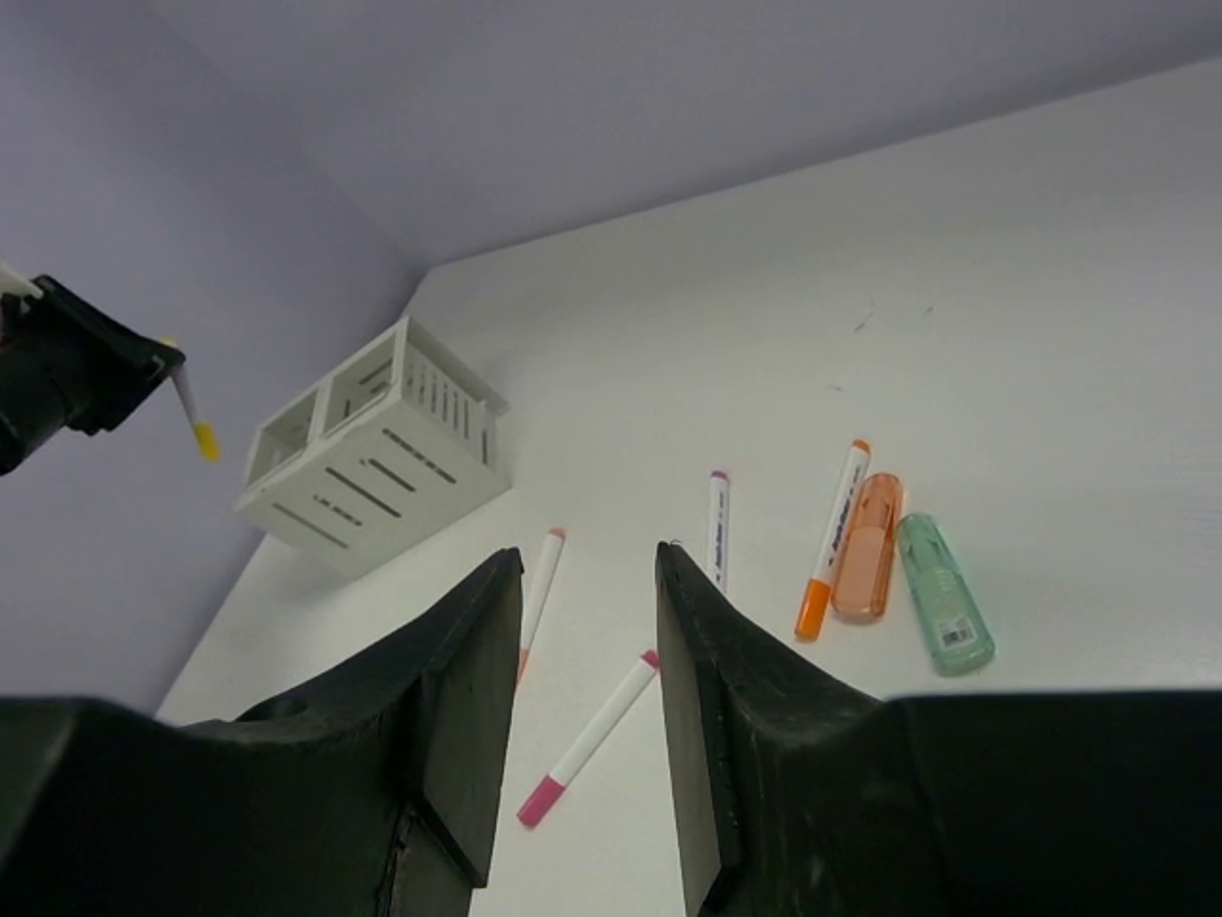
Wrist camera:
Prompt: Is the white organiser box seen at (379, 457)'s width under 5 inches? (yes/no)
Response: no

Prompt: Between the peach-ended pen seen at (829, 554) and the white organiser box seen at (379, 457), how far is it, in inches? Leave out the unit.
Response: 13.9

